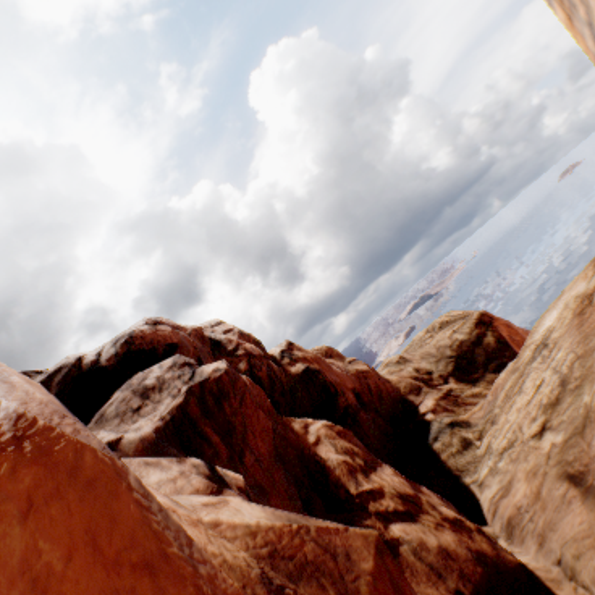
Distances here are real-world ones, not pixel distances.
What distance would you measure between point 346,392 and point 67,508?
67.4ft

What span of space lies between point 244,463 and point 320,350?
19344 mm

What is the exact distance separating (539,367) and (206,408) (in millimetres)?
10513

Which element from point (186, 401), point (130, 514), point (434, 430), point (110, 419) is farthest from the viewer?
point (434, 430)

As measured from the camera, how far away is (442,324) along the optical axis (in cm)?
3310

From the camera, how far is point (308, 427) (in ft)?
49.8

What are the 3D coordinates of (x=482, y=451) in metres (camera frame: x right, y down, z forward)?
(5.93, 5.04, 17.65)

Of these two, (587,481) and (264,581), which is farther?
(587,481)

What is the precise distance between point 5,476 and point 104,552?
487 millimetres

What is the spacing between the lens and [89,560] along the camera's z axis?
1.66 meters

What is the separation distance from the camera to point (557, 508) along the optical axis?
11900mm

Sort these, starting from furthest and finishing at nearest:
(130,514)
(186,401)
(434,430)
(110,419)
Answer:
(434,430), (110,419), (186,401), (130,514)

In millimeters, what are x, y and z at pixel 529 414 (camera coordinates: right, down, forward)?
(6419, 3286, 15265)

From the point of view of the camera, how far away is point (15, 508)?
1.73 metres

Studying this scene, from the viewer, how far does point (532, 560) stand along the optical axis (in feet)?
39.5

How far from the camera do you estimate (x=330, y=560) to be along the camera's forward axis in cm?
274

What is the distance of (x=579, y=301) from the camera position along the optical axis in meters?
15.4

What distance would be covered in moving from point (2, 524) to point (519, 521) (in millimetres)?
13817

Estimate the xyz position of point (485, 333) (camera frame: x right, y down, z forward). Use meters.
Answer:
(9.44, 1.84, 27.40)

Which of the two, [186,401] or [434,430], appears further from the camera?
[434,430]

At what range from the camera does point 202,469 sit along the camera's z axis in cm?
504

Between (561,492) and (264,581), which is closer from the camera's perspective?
(264,581)

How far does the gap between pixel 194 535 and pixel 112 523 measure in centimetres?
79
